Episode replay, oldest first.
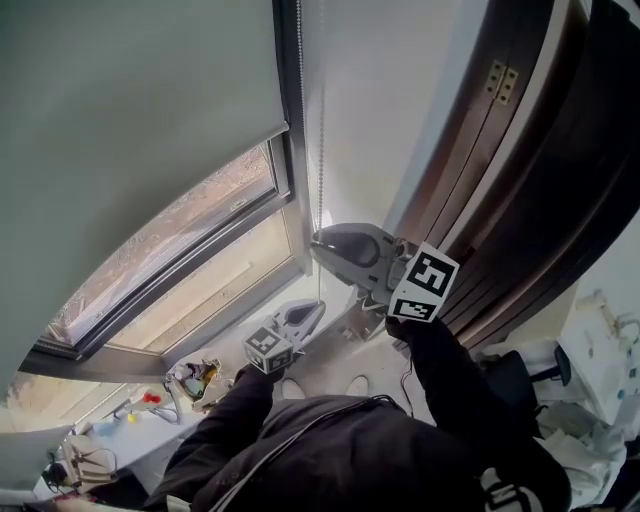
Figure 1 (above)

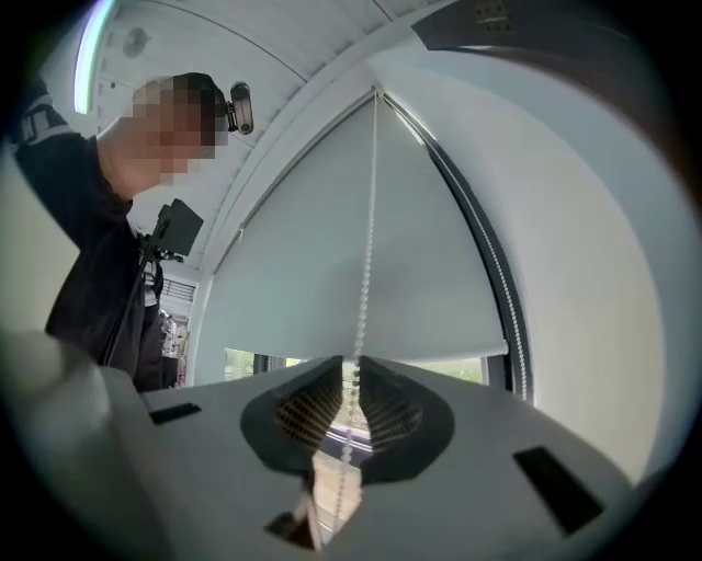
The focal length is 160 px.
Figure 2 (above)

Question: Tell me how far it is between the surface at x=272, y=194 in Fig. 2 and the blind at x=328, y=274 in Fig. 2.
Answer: 113.3 centimeters

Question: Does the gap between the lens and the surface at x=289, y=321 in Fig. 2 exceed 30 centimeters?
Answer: yes

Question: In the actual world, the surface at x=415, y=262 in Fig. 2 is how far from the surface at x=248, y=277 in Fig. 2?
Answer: 112.5 centimeters

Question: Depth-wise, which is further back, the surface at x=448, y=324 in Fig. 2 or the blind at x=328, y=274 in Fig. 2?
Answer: the blind at x=328, y=274 in Fig. 2

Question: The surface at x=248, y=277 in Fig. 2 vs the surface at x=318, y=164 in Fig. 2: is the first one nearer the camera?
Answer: no

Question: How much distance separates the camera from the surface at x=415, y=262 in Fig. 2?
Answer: 36.2 centimeters

